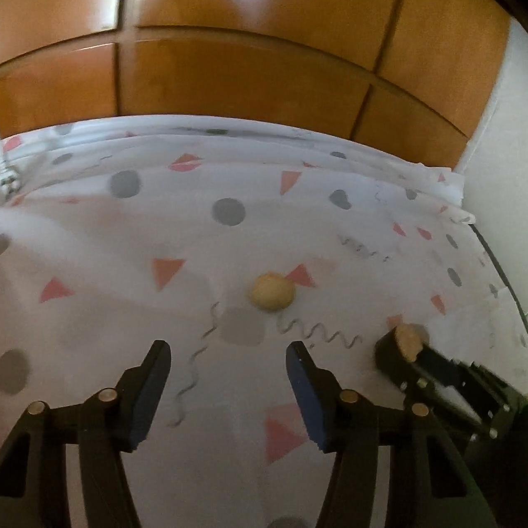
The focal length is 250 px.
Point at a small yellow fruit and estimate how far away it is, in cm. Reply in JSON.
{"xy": [272, 293], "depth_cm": 16.3}
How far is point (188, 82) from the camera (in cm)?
27.3
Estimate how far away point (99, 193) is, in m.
0.203
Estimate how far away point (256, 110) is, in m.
0.321
